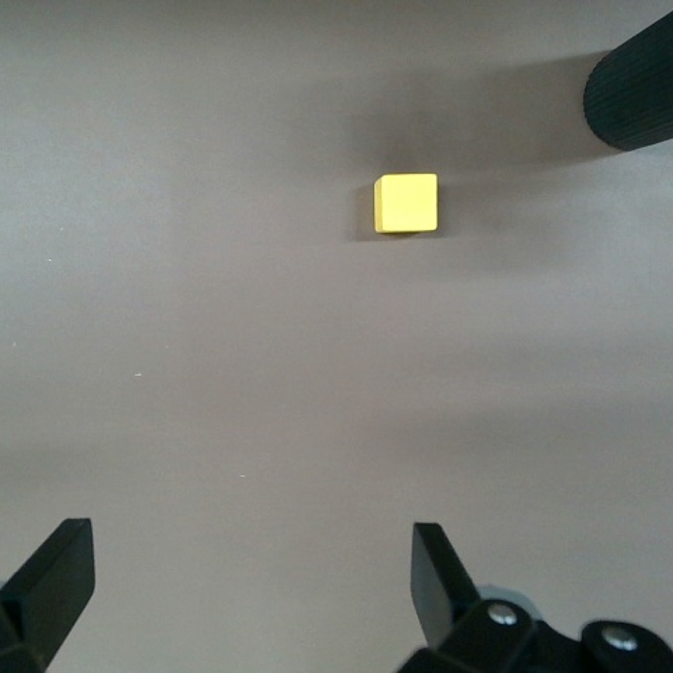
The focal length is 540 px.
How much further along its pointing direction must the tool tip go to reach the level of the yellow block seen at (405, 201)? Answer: 33.7 centimeters
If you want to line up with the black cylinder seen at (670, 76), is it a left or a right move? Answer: right
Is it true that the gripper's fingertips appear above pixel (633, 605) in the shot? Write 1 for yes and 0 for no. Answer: 1
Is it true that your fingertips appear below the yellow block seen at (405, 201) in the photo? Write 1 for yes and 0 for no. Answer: 1
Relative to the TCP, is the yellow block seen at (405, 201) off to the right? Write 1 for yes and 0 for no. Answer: 1
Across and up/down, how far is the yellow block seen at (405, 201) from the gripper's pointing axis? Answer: right 11.4 centimeters, up 14.4 centimeters
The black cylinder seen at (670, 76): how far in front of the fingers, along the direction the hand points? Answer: 25.4 centimeters
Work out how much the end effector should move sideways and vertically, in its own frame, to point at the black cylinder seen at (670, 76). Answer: right 28.9 centimeters, up 22.3 centimeters
